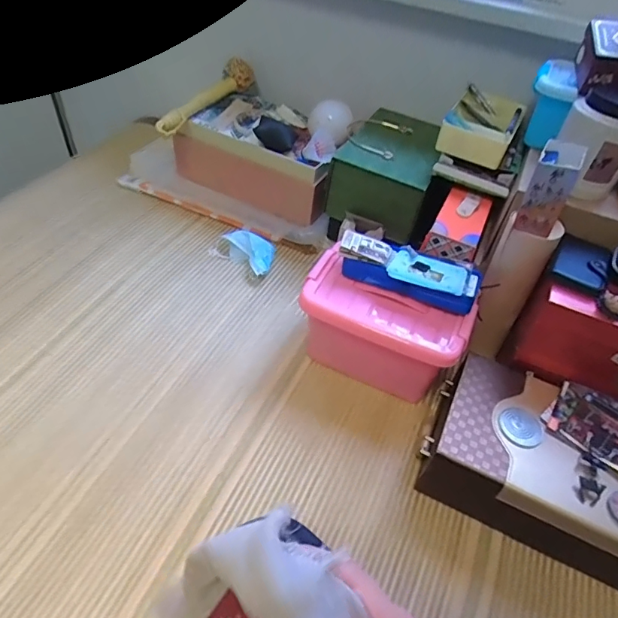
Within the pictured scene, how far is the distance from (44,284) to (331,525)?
0.684 metres

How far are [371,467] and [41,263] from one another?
741mm

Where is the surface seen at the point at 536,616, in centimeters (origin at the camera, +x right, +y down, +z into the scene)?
(28.4, 38.4, 59.4)

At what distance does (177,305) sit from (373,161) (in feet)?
1.499

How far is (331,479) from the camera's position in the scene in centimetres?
68.7

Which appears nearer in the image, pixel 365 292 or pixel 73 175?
pixel 365 292

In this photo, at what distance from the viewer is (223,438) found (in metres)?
0.713

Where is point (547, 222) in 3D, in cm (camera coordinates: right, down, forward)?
(32.6, -11.8, 64.9)

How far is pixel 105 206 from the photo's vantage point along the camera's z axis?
1071 millimetres

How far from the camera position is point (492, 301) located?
30.32 inches

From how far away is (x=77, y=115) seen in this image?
1501 millimetres

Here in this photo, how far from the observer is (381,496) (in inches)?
26.52

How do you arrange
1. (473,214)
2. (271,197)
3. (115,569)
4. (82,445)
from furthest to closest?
(271,197), (473,214), (82,445), (115,569)

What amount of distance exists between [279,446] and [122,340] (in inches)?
12.73

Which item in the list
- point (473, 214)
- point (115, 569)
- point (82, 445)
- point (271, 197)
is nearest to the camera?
point (115, 569)

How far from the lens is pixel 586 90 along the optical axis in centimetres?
70.7

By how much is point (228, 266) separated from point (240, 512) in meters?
0.480

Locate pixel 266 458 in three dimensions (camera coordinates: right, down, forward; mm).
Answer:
(-63, 221, 703)

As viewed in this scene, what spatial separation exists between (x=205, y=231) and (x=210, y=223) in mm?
30

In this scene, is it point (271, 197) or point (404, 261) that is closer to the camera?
point (404, 261)

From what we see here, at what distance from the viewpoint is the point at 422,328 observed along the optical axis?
751 mm

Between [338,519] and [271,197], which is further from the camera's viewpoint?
[271,197]

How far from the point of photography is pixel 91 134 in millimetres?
1546
